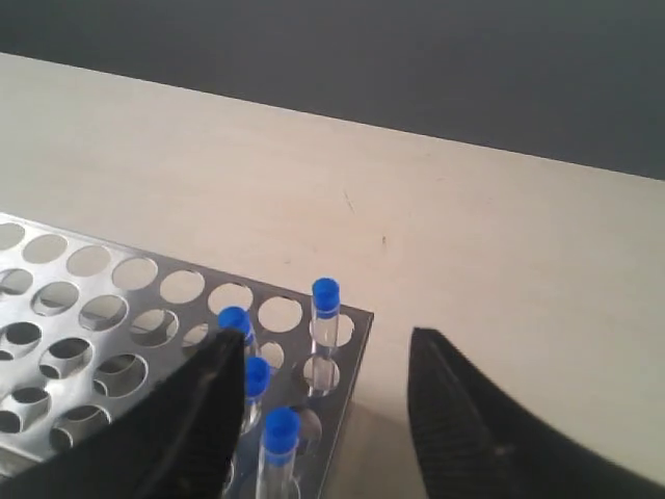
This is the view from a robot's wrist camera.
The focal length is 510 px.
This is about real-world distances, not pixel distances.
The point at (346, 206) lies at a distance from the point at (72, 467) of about 40cm.
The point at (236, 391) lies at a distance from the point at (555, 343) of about 31cm.
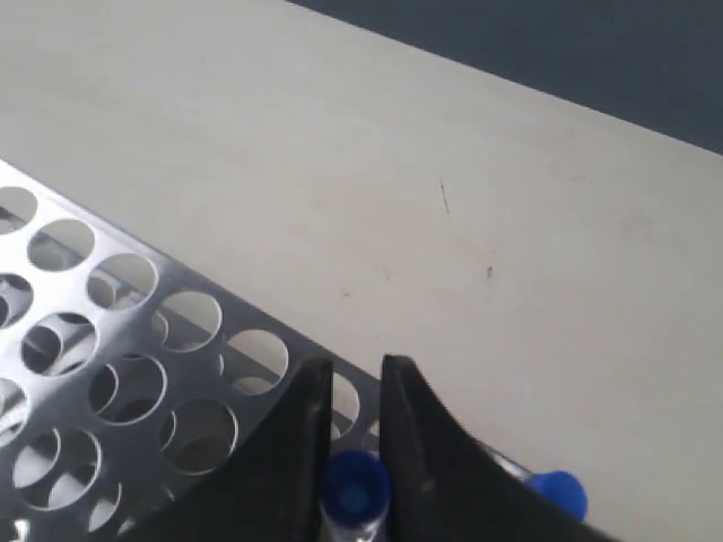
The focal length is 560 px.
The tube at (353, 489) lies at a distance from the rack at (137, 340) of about 11cm.
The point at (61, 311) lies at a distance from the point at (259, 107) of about 22cm.
